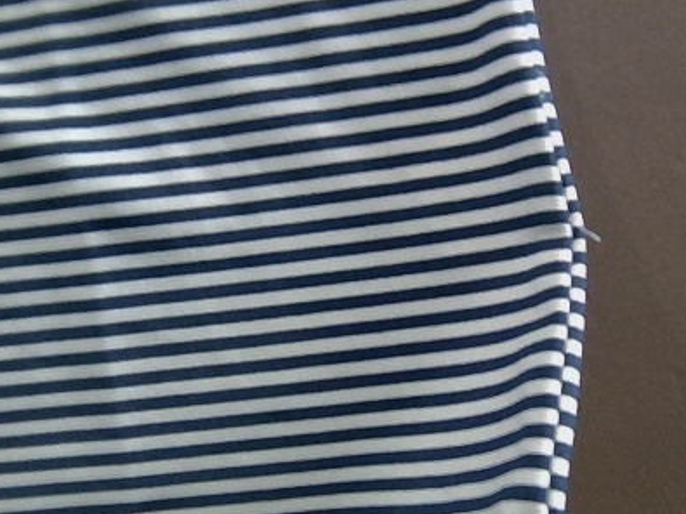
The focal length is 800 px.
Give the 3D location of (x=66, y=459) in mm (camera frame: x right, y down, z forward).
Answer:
(-67, 49, 200)

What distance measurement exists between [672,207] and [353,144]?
0.08m

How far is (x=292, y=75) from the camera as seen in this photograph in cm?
19.6

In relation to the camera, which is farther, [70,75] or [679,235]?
[70,75]

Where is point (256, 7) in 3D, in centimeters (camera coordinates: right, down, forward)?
(-2.0, -5.9, 19.8)

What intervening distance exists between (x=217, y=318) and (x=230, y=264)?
1.3 centimetres

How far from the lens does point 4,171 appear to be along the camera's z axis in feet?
0.67

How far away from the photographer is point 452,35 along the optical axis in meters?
0.19

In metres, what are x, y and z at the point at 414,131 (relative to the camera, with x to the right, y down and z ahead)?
(0.017, -0.030, 0.192)

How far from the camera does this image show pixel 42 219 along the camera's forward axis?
0.20m

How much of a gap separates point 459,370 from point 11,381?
0.11 metres

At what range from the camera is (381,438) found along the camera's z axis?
188 mm

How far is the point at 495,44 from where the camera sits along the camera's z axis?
0.19m

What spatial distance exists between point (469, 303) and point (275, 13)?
83mm

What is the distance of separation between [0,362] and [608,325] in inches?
5.79

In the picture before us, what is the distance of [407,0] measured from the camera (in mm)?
193

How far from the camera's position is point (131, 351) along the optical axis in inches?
7.82

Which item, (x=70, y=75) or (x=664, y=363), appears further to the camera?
(x=70, y=75)

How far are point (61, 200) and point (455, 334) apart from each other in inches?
3.92

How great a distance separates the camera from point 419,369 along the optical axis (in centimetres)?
18.9
